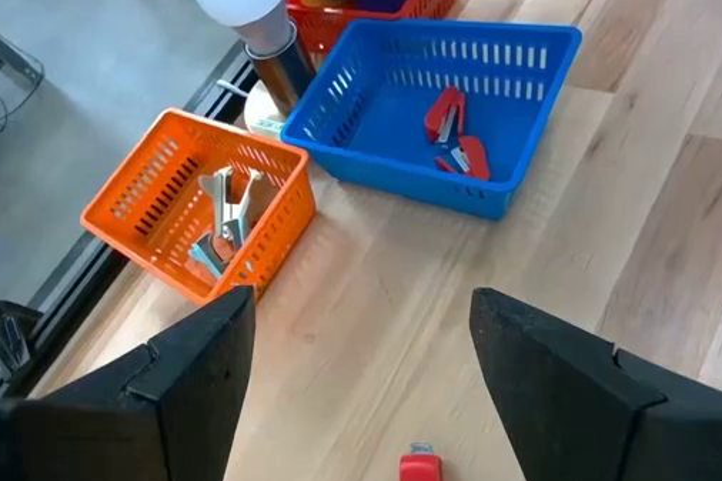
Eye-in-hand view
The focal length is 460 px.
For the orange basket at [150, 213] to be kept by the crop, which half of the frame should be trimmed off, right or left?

Right.

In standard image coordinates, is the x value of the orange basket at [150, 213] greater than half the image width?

No.

